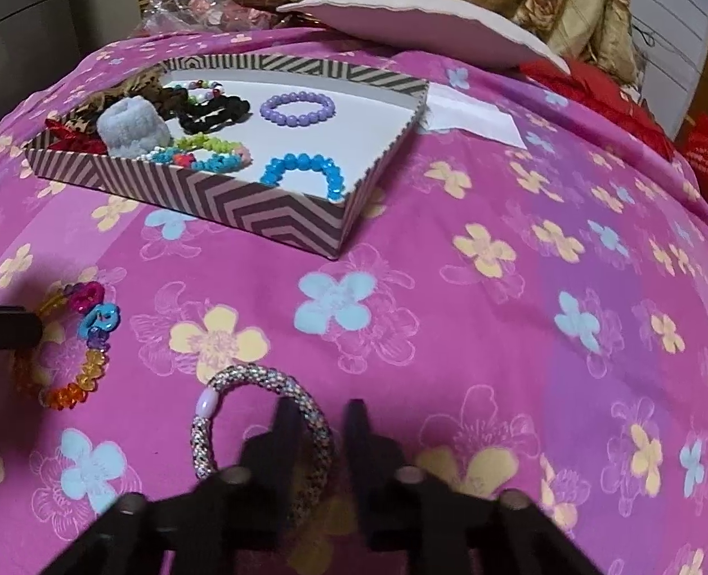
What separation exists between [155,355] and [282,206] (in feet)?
0.295

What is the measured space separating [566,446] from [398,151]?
22.3 centimetres

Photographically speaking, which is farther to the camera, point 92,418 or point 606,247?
point 606,247

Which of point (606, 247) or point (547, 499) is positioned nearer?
point (547, 499)

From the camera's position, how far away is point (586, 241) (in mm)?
221

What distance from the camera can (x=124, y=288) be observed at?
0.152m

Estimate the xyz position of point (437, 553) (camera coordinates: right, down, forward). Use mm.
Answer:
(18, 50, 51)

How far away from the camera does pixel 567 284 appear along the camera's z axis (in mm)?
188

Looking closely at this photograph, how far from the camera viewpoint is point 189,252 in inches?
6.70

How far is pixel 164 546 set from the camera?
0.053 meters

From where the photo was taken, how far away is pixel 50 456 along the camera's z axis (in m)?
0.093

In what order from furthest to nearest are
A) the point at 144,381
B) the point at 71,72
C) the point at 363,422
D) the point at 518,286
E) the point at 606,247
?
the point at 71,72
the point at 606,247
the point at 518,286
the point at 144,381
the point at 363,422

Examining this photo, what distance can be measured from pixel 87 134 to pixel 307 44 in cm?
36.1

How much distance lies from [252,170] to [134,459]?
0.189m

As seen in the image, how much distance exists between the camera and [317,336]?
14.7 centimetres

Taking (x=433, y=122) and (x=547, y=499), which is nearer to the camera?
(x=547, y=499)

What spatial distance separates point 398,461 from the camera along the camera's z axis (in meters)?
0.086

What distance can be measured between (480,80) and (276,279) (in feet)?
1.411

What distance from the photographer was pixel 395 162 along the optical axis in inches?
9.29

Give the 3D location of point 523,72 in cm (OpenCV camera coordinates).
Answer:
(33.8, -42.1, 51.6)

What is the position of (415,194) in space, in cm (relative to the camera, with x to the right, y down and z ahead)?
(4.0, -6.0, 21.4)

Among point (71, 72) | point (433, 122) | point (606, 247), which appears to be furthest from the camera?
point (71, 72)

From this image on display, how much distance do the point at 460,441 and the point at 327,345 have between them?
0.069m
